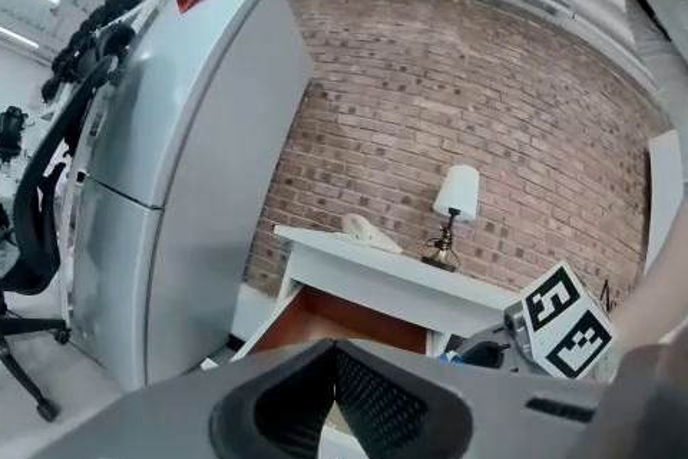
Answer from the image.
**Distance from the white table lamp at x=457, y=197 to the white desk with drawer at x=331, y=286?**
575 millimeters

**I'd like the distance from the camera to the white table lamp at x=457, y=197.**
676 millimeters

